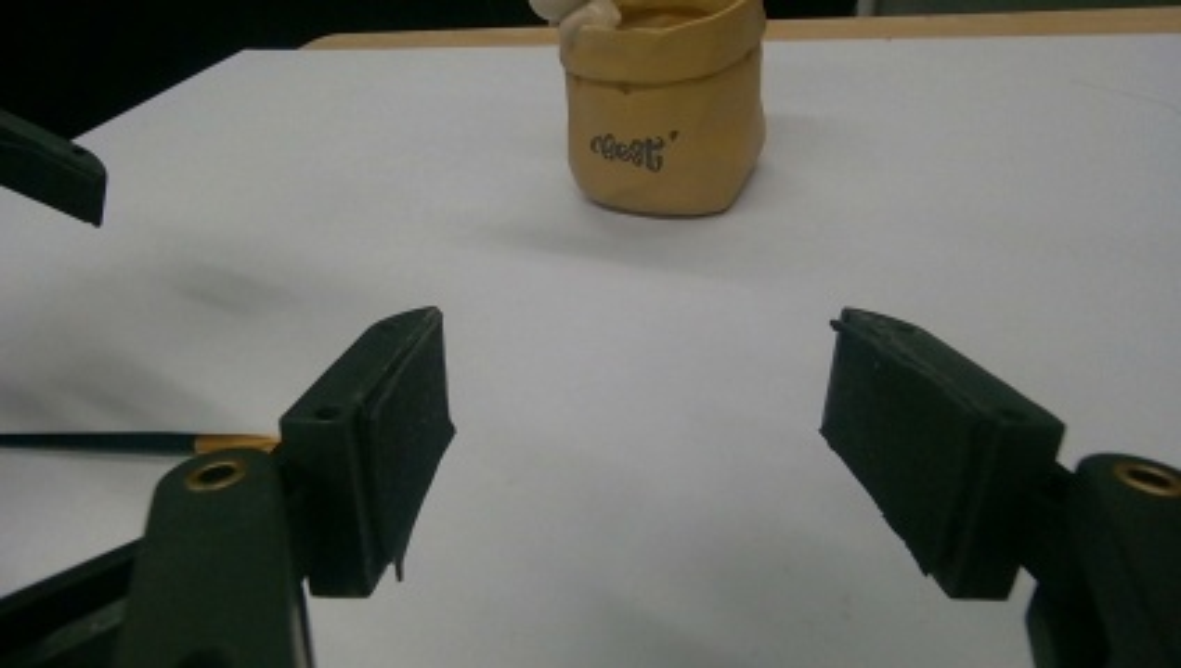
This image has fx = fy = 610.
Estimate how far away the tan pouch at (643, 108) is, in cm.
23.8
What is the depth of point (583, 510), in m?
0.164
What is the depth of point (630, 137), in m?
0.229
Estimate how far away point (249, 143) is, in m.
0.420
